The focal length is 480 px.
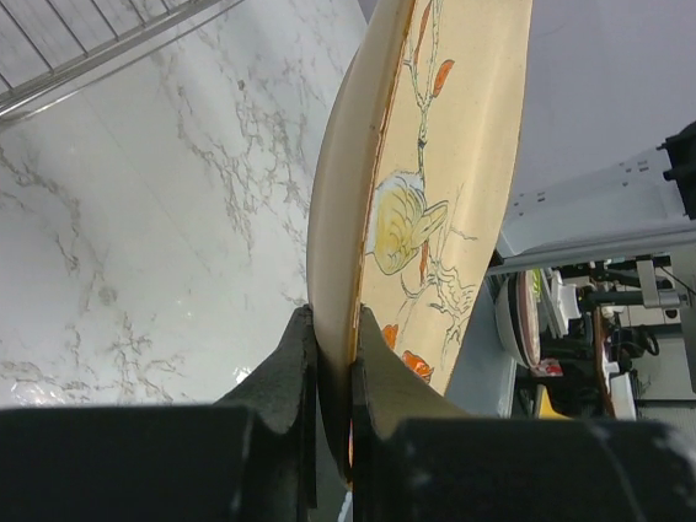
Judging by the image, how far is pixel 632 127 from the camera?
0.727 m

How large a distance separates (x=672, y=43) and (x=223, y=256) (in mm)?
667

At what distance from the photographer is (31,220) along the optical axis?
0.280 metres

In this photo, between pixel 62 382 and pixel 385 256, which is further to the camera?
pixel 62 382

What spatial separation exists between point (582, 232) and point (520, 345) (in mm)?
494

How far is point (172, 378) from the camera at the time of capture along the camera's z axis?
1.143 feet

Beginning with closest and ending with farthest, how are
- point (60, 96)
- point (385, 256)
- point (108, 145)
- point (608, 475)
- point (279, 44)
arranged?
point (608, 475)
point (385, 256)
point (60, 96)
point (108, 145)
point (279, 44)

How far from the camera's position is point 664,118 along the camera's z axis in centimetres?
70.4

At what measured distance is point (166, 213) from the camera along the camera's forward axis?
36.4cm

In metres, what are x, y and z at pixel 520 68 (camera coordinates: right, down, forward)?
(0.077, -0.086, 0.214)

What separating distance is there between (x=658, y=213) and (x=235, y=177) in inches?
16.54

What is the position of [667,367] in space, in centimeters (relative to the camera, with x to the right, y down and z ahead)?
(264.4, 88.7, 399.1)

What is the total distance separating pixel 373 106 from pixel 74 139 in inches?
11.14

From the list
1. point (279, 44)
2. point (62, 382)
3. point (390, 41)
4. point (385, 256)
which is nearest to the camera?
point (390, 41)

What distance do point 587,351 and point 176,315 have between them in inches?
136.16

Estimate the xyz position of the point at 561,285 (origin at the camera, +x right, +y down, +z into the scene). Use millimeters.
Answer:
(648, 75, 1465)

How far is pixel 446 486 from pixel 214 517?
0.58 inches

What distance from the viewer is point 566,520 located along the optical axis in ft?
0.097

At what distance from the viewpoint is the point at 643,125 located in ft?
2.363

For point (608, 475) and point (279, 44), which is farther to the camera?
point (279, 44)

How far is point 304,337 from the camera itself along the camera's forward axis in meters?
0.112

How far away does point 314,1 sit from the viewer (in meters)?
0.599

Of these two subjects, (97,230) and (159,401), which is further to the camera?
(159,401)
